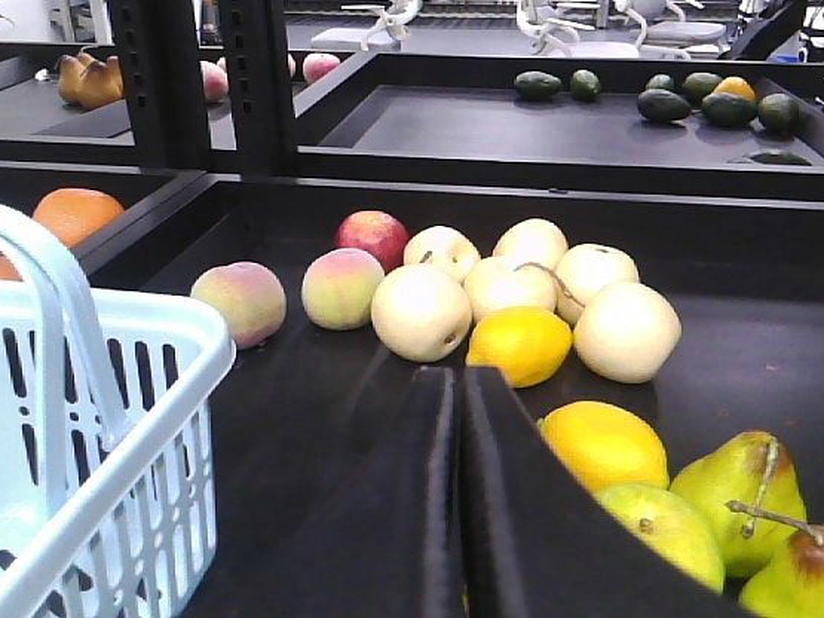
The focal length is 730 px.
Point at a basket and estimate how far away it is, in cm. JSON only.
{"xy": [98, 513], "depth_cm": 28.0}
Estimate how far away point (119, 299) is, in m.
0.417
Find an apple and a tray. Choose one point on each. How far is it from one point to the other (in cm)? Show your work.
Apple: at (340, 283), depth ≈ 65.9 cm
Tray: at (805, 343), depth ≈ 66.4 cm
Gap in the image plane ≈ 42.1 cm
Depth gap = 66.4 − 65.9 = 0.5 cm
Total distance = √(gap in the image plane² + depth gap²) = √(42.1² + 0.5²) = 42.1 cm
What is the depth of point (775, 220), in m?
0.790
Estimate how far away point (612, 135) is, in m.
1.258
